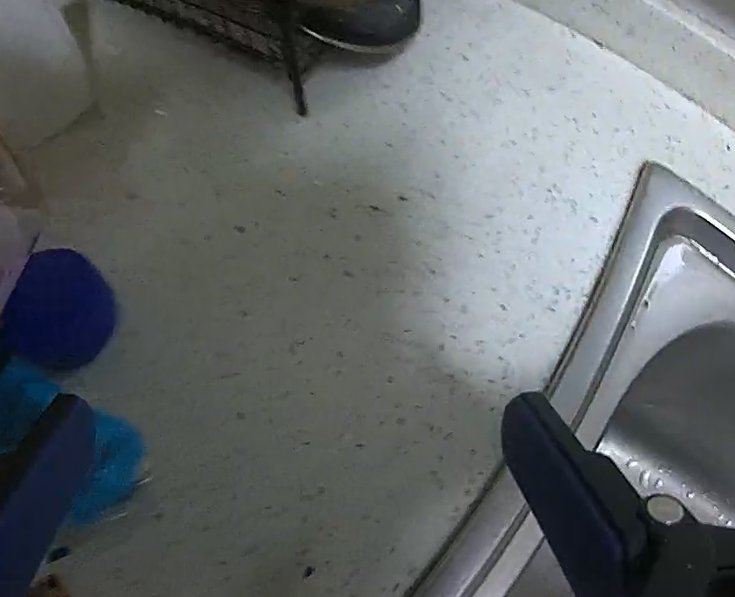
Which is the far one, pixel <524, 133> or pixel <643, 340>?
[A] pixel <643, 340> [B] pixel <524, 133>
B
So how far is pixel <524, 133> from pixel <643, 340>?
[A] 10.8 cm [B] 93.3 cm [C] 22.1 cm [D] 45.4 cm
A
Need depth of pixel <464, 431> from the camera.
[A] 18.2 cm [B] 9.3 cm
A
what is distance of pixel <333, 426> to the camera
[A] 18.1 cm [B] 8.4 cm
A
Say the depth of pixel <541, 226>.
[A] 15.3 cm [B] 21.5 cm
B
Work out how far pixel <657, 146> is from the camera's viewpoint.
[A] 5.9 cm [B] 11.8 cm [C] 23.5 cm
C
